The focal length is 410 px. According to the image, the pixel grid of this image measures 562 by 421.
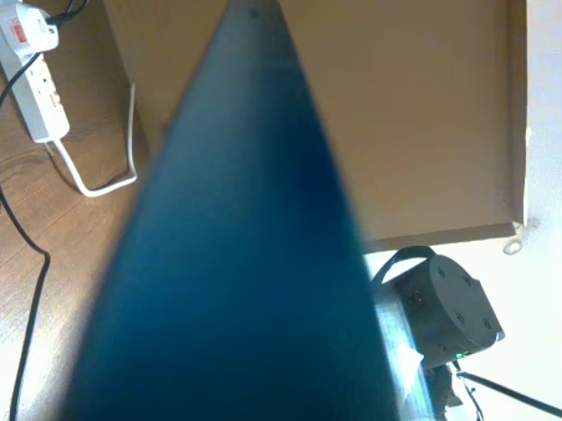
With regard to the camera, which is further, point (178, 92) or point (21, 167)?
point (178, 92)

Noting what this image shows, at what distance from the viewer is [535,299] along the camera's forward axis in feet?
9.076

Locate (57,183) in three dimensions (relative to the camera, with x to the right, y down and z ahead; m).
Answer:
(-0.289, -0.035, 0.501)

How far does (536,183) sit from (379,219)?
2.070m

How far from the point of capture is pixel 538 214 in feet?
8.498

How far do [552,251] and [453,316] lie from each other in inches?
115.83

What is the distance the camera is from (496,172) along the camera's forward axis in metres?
0.881

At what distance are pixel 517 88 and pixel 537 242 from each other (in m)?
2.216

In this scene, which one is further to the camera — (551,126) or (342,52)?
(551,126)

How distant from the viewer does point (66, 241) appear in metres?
0.497

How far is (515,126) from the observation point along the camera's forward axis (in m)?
0.841

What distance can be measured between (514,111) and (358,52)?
333mm

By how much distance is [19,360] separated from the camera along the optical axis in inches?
14.98

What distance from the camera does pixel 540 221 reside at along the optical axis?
2604mm

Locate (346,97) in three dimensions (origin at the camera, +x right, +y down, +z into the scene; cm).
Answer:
(12.9, -22.8, 82.3)

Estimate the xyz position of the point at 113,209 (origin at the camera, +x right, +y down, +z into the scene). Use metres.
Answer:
(-0.274, -0.002, 0.641)

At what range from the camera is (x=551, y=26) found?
7.182 ft

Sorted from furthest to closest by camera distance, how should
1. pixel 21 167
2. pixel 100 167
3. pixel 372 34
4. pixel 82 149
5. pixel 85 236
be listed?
pixel 372 34 > pixel 100 167 > pixel 82 149 > pixel 85 236 > pixel 21 167

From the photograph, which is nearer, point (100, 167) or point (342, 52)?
point (100, 167)

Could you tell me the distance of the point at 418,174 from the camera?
88.3 centimetres

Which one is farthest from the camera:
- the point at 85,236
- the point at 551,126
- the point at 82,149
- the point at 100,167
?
the point at 551,126

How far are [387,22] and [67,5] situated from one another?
56.0cm

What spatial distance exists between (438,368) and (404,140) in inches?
25.62
